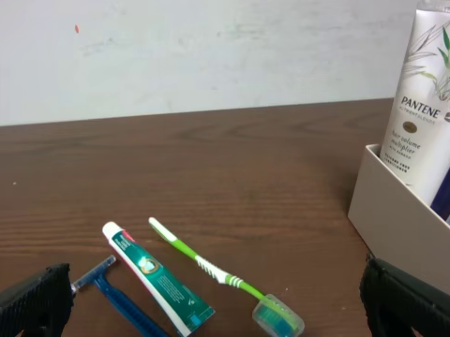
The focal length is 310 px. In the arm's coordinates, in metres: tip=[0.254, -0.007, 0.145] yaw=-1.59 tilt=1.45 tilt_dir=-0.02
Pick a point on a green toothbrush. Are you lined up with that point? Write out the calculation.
Green toothbrush: at (277, 319)
Where the gripper would land if it went straight down: below the picture
Error right in the picture ≈ 0.049 m
Error up in the picture ≈ 0.071 m
Picture right, in the arm's axes = (cos(yaw), sin(yaw)) = (cos(-1.59), sin(-1.59)) = (-0.019, -1.000)
Picture up, in the arm's axes = (-sin(yaw), cos(yaw)) = (1.000, -0.019)
Move = error right · picture right + error up · picture up = 0.049 · (-0.019, -1.000) + 0.071 · (1.000, -0.019) = (0.070, -0.050) m
Goal = tip + move = (0.254, -0.007) + (0.070, -0.050) = (0.324, -0.057) m
Distance to move = √(0.070² + (-0.050)²) = 0.086 m
Lined up (within 0.02 m)? 0.086 ≥ 0.02, so no
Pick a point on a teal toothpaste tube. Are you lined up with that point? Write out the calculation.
Teal toothpaste tube: at (187, 312)
Where the gripper would land if it went straight down: below the picture
Error right in the picture ≈ -0.022 m
Error up in the picture ≈ 0.083 m
Picture right, in the arm's axes = (cos(yaw), sin(yaw)) = (cos(-1.59), sin(-1.59)) = (-0.019, -1.000)
Picture up, in the arm's axes = (-sin(yaw), cos(yaw)) = (1.000, -0.019)
Move = error right · picture right + error up · picture up = -0.022 · (-0.019, -1.000) + 0.083 · (1.000, -0.019) = (0.083, 0.020) m
Goal = tip + move = (0.254, -0.007) + (0.083, 0.020) = (0.337, 0.013) m
Distance to move = √(0.083² + 0.020²) = 0.085 m
Lined up (within 0.02 m)? 0.085 ≥ 0.02, so no
